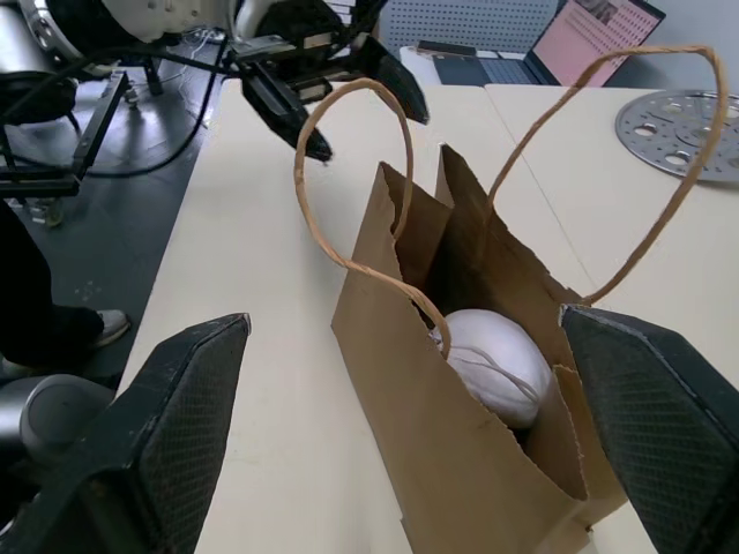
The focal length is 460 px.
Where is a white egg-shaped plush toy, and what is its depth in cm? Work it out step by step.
Position in the image: (501, 366)
Edge pixels: (450, 314), (539, 403)
Span in the image = sqrt((539 - 450)^2 + (403 - 314)^2) = 126 px
True span ≈ 6.5 cm
Distance from the camera = focal length * true span / span in the image = 460 * 6.5 / 126 = 23.7 cm
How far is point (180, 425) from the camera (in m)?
0.07
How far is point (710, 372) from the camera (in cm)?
6.7
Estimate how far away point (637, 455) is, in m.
0.07
